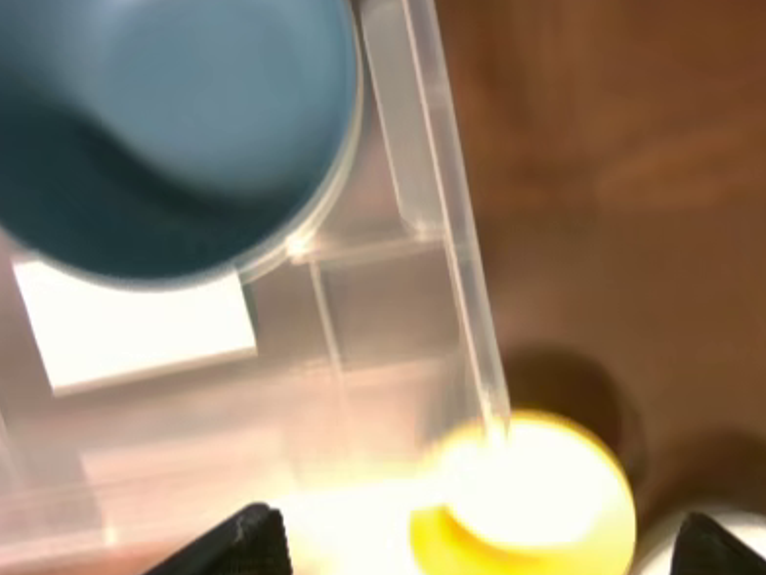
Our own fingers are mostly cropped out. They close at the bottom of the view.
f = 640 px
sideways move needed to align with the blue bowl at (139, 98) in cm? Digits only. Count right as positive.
-15.8
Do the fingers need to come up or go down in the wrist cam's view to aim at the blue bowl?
up
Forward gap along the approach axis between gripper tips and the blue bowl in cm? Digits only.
24.2
